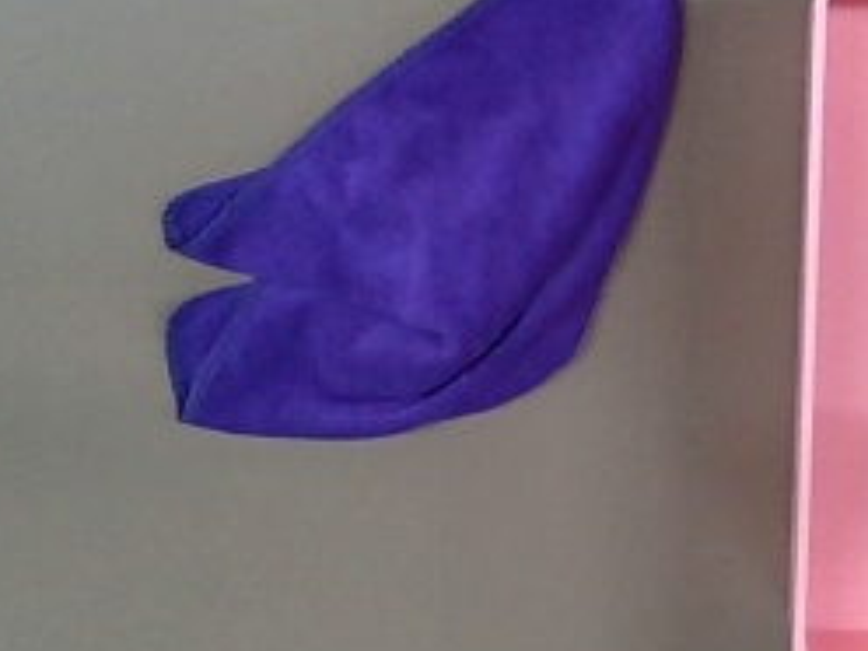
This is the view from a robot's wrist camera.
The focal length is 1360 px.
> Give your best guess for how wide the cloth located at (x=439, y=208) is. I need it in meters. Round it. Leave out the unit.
0.15
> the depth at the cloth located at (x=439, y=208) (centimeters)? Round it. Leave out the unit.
59
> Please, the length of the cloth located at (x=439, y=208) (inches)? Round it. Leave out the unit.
11
